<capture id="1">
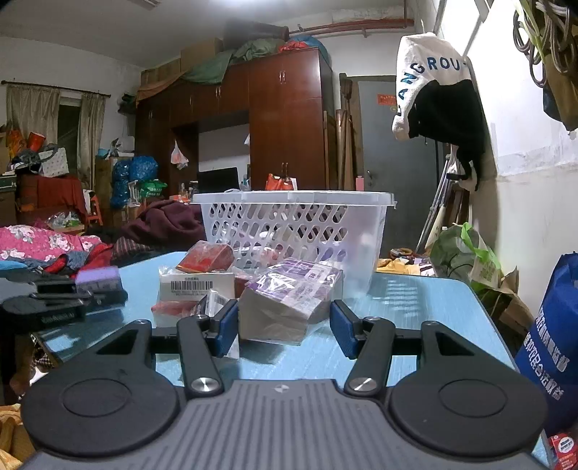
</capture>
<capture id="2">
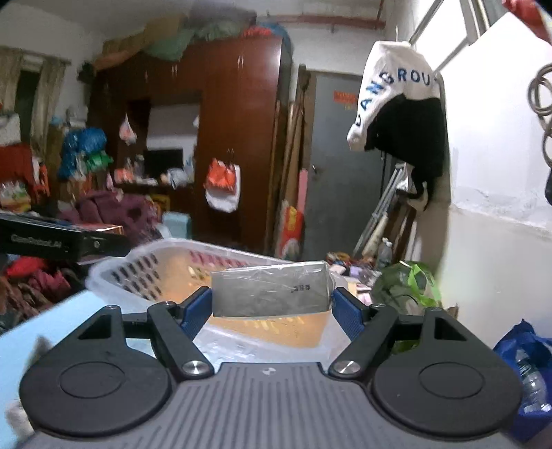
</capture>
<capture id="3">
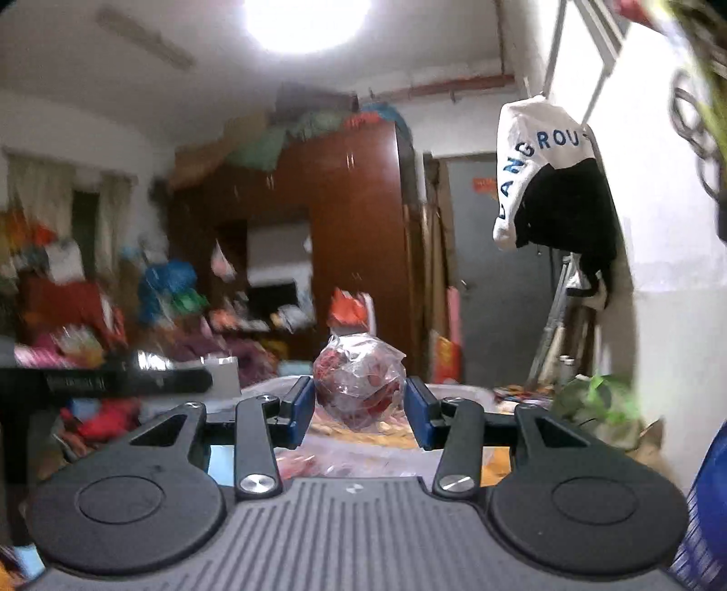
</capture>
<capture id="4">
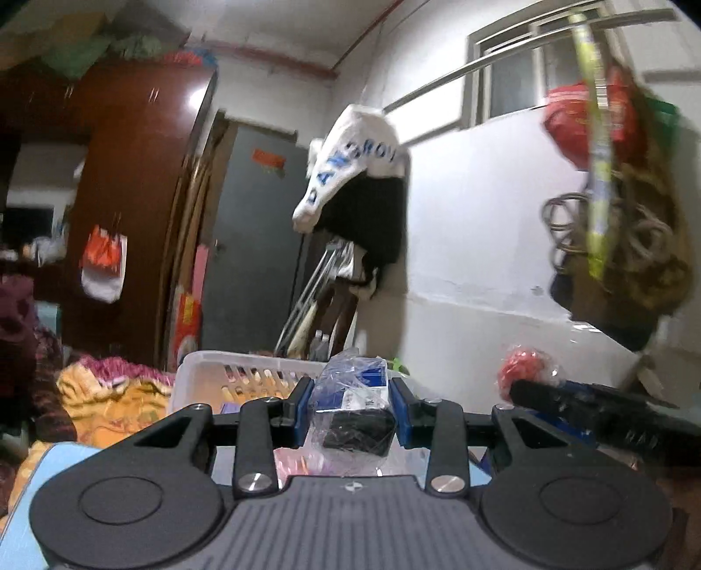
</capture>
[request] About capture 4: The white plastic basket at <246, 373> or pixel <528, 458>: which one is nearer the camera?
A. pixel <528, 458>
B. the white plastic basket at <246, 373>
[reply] A
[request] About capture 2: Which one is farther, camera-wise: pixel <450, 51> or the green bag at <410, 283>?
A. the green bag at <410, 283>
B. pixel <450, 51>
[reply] B
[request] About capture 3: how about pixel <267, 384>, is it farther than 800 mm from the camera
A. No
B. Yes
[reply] A
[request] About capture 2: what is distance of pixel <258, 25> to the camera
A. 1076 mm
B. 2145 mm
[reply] B
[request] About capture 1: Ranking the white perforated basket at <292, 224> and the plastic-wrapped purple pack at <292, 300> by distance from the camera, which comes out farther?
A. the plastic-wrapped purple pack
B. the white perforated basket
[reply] B
